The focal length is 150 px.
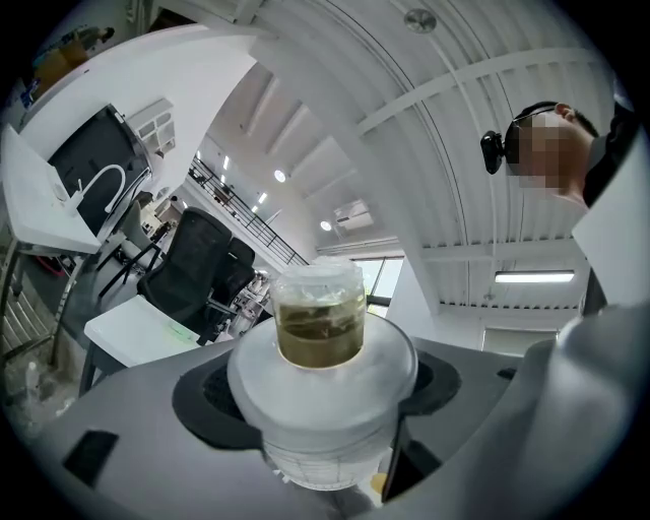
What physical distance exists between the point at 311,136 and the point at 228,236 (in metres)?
5.69

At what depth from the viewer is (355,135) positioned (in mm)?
1158

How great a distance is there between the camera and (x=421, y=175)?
4.272 feet

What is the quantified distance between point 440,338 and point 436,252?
1982 millimetres

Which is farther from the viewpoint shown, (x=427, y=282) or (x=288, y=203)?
(x=288, y=203)

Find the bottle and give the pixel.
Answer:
(318, 323)

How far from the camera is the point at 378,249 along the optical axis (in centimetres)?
525.8

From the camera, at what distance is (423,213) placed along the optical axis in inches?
64.42

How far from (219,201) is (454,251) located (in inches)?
275.99

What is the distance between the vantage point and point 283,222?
6.60m

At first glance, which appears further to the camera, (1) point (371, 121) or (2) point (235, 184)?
(2) point (235, 184)

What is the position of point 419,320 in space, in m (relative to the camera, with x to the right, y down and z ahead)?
(2.190, 1.372, 3.018)

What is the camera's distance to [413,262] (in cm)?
207.3

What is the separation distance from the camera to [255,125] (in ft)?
15.24

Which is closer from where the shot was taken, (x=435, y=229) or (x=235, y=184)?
(x=435, y=229)

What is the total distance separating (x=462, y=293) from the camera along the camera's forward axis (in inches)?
88.06

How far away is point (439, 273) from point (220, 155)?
8293 millimetres

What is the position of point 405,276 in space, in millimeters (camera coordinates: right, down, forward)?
(2316, 471, 4002)
